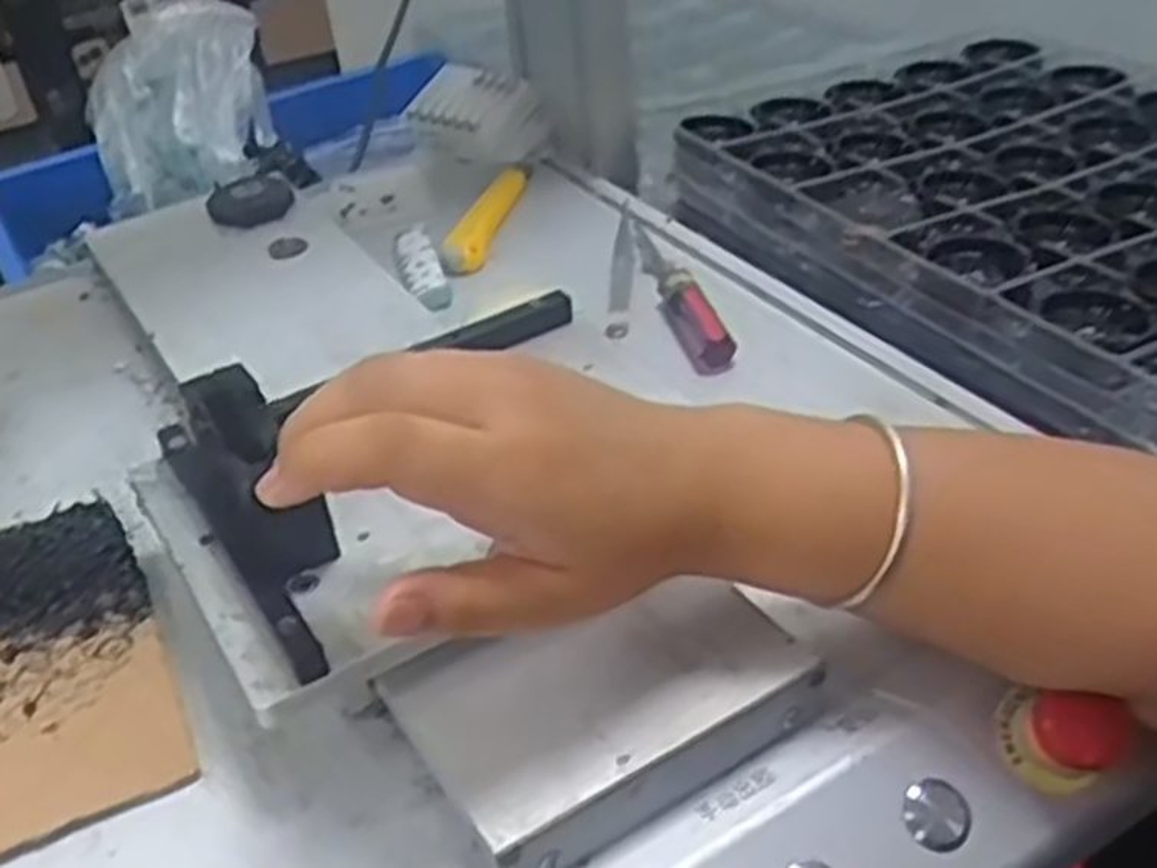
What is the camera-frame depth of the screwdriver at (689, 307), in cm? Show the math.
Edges: (632, 223), (725, 371)
Physical span across the view ≈ 8.7 cm
Span in the image = √((725 − 632)² + (371 − 223)²) = 175 px
Focal length ≈ 1180 px
Depth = focal length × physical span ÷ span in the image = 1180 × 8.7 ÷ 175 = 58.7 cm
